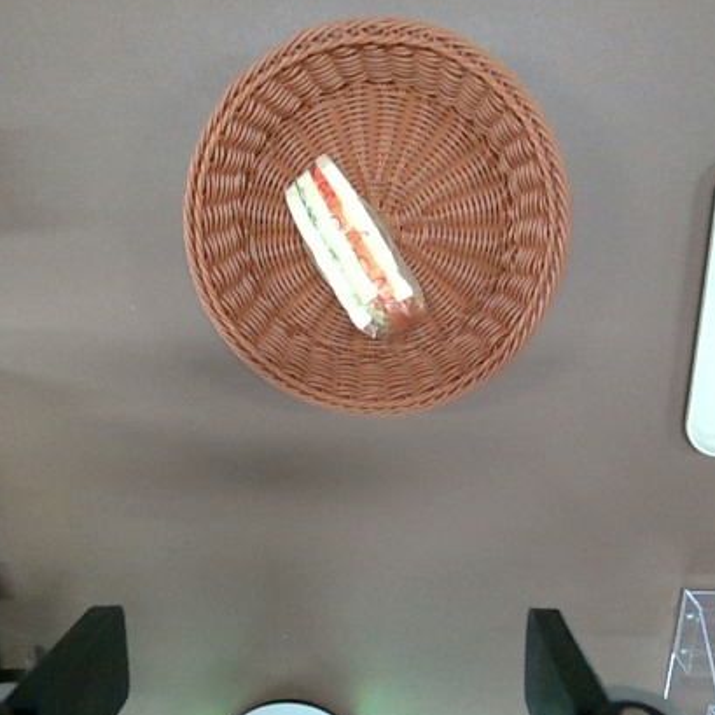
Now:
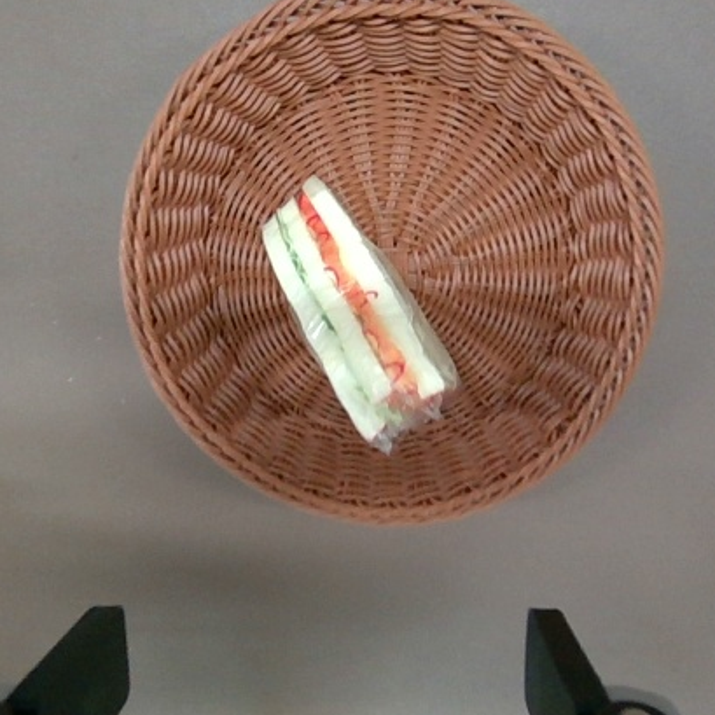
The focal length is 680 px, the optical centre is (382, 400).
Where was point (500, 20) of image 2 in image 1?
[455, 48]
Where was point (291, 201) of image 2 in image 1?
[306, 173]
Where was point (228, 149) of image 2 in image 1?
[261, 134]
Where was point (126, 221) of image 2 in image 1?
[190, 181]
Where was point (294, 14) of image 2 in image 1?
[314, 40]
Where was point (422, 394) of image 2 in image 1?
[397, 298]
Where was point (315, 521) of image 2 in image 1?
[316, 424]
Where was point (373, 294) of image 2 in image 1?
[365, 233]
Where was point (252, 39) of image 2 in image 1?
[285, 56]
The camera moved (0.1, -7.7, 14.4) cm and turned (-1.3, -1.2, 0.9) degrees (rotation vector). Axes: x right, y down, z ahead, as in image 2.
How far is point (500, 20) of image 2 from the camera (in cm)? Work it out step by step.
Match in image 1: (455, 48)
Lens distortion: small
With the camera's turn undone = (455, 48) rotated by (1.3, 1.2, -0.9) degrees = (465, 26)
Shift in x = 465 - 500 = -35 px
Pixels from centre = 465 - 382 = 83 px
Depth = (focal length * move right - pixels from centre * move ahead) / shift = (680 * 0.1 - 83 * 14.4) / (-35) = (68 - 1195.2) / (-35) = -1127.2 / (-35) = 32.2 cm
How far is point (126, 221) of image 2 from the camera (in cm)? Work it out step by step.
Match in image 1: (190, 181)
Lens distortion: small
With the camera's turn undone = (190, 181) rotated by (1.3, 1.2, -0.9) degrees = (200, 168)
Shift in x = 200 - 126 = 74 px
Pixels from centre = 200 - 382 = -182 px
Depth = (focal length * move right - pixels from centre * move ahead) / shift = (680 * 0.1 - (-182) * 14.4) / 74 = (68 - (-2620.8)) / 74 = 2688.8 / 74 = 36.3 cm
